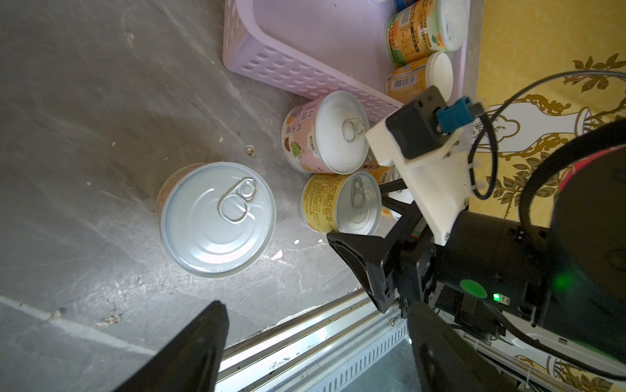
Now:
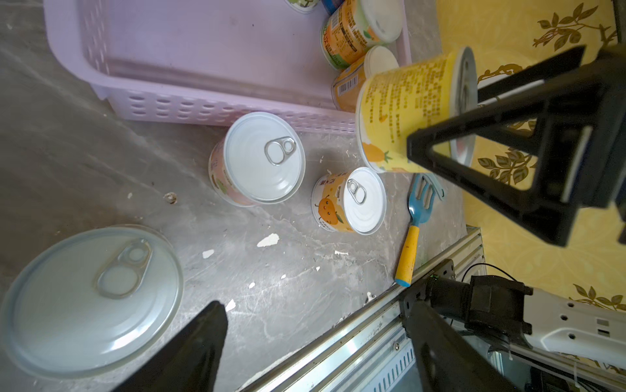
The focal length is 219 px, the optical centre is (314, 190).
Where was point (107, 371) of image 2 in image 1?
[217, 277]
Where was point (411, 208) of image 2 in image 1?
hidden
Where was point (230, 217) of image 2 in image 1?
[290, 179]
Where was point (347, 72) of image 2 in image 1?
[405, 70]
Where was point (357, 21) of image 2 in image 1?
[429, 24]
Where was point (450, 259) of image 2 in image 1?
hidden
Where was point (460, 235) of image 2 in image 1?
hidden
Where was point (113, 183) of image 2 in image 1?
[210, 125]
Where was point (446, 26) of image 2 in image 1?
[485, 44]
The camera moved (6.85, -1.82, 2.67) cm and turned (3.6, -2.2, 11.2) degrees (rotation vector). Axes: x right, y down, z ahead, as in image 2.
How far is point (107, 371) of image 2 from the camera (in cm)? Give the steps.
Same point in image 1: (217, 277)
Lens distortion: small, but non-square pixels can throw off triangulation
Depth: about 12.3 cm
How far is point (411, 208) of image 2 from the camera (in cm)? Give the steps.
Same point in image 1: hidden, so can't triangulate
Depth: about 41.6 cm
